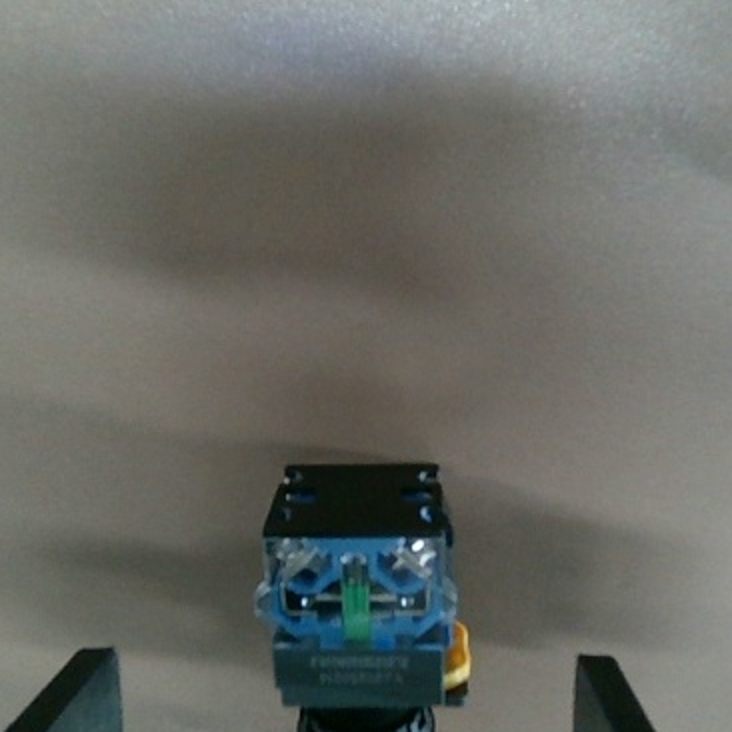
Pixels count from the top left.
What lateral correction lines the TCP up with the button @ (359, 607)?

Right 2 mm.

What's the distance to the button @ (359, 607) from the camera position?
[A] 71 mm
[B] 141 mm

[B]

